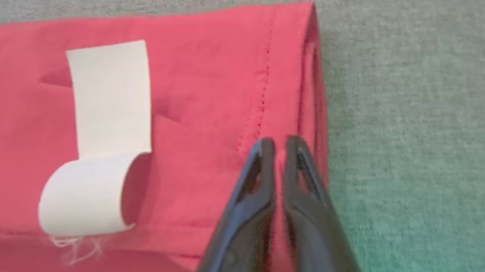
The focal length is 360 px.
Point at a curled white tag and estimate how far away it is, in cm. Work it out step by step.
Pixel: (106, 119)
Edges: (84, 236), (120, 43)
Size in pixels = √((120 − 84)² + (236 − 43)²) = 196 px
True size ≈ 6.0 cm
Depth = focal length × true size / size in pixels = 360 × 6.0 / 196 = 11.0 cm
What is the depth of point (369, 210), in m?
0.119
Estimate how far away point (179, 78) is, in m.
0.131
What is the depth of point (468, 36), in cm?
13.0
